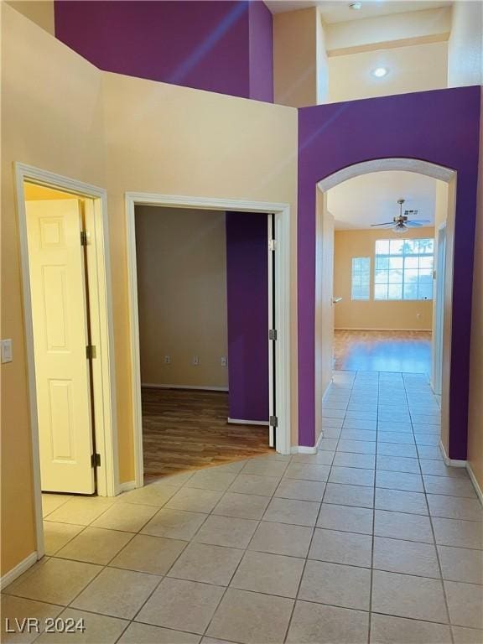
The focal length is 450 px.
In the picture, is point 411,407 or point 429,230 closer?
point 411,407

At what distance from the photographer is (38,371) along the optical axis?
317 cm

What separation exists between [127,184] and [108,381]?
1366 millimetres

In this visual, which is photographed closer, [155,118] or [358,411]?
[155,118]

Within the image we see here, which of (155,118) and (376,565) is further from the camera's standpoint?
(155,118)

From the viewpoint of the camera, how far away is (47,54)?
2461mm

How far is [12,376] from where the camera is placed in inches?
90.0

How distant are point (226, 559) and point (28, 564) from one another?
106cm

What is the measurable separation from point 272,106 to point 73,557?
343cm

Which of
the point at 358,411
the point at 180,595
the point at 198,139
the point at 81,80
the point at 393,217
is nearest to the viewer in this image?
the point at 180,595

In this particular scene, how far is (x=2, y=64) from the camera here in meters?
2.15

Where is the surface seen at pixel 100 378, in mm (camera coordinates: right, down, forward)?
(-980, 393, 3111)

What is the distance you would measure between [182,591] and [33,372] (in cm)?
136

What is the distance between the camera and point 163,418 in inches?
199

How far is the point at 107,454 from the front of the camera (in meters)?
3.17

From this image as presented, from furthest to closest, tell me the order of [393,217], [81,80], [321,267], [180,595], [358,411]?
[393,217], [358,411], [321,267], [81,80], [180,595]

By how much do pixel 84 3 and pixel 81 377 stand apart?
3.57 m

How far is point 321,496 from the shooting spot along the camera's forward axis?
3156 mm

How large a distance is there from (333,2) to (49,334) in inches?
166

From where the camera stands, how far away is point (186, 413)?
17.1ft

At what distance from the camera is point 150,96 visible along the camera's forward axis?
3.11m

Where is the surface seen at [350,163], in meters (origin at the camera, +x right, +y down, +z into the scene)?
(0.89, -1.29, 3.63)

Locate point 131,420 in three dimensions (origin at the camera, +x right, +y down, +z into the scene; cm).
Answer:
(-80, 72, 327)
